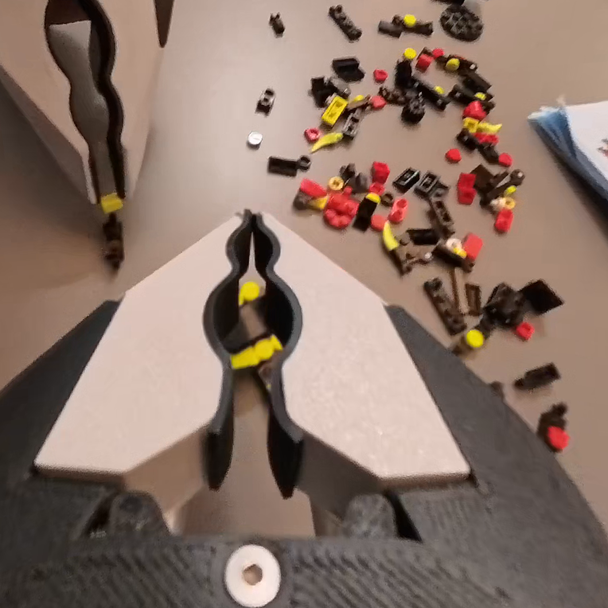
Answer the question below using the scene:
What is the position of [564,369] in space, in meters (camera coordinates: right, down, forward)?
(0.127, 0.030, 0.249)

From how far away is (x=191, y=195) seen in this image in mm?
226

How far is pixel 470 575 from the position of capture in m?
0.056

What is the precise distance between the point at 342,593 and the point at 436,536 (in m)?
0.016

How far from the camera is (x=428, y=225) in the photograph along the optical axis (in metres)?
0.259

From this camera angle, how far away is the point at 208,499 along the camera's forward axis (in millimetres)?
184

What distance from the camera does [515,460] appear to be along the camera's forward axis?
0.237 feet

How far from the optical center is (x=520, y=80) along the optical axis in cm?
32.4

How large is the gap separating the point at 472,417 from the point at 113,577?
55 mm

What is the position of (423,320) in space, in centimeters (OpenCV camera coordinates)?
(5.7, 0.6, 23.8)

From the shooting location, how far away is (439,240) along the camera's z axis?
25.6 centimetres

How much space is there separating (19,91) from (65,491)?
6.07 inches

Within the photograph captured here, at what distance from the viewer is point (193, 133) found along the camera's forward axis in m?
0.238

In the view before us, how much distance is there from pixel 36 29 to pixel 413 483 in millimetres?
183

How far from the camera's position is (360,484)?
2.74 inches

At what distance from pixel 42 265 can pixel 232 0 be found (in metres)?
0.214

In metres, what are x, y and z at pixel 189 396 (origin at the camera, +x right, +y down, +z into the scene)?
(-0.019, 0.014, 0.075)
